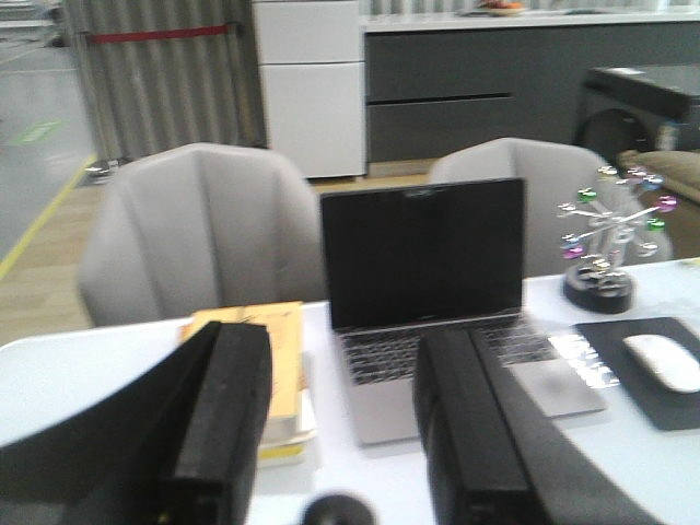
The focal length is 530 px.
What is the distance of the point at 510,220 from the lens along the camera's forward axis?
0.773 metres

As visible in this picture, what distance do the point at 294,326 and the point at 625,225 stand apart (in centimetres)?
50.8

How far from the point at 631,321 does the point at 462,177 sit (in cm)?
40.4

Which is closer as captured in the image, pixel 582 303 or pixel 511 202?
pixel 511 202

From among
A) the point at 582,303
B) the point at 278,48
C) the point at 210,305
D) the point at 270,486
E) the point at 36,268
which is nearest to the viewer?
the point at 270,486

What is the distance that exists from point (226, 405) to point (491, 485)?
0.043 m

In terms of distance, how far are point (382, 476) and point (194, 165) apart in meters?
0.717

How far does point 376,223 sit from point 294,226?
346 mm

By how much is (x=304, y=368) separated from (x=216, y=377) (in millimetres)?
647

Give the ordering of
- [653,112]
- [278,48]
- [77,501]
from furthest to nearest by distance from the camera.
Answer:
[278,48] > [653,112] > [77,501]

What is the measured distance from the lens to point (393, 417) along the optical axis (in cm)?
63.1

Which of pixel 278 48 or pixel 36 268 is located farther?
pixel 278 48

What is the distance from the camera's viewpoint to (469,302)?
2.627 ft

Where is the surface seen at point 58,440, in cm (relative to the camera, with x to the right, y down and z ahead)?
(-3.9, 2.7, 7.1)

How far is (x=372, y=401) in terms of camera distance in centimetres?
65.2

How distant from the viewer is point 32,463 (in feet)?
0.216

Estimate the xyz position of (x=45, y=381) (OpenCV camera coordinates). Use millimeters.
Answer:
(-398, 186, 706)

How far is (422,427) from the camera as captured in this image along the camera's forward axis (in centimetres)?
10.7

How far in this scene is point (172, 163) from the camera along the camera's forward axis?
3.431 ft

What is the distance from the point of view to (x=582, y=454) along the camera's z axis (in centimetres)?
7.7

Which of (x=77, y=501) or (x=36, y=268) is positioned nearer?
(x=77, y=501)

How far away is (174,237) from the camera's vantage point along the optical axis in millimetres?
1044

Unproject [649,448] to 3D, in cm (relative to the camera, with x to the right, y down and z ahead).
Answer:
(32.8, 23.2, 59.5)
